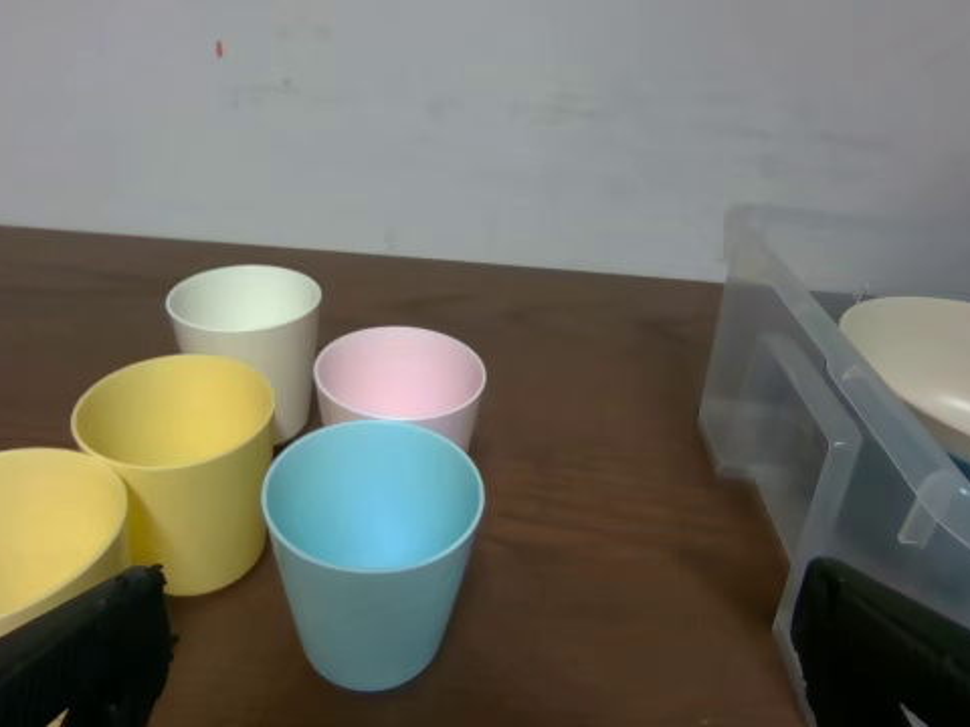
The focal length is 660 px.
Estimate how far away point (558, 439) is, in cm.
40.0
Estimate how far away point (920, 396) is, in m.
0.385
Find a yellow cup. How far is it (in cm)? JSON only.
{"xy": [170, 421], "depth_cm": 29.6}
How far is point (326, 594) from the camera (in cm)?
20.9
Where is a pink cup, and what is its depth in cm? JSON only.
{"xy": [395, 372], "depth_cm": 33.5}
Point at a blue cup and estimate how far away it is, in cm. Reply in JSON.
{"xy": [372, 487], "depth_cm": 27.3}
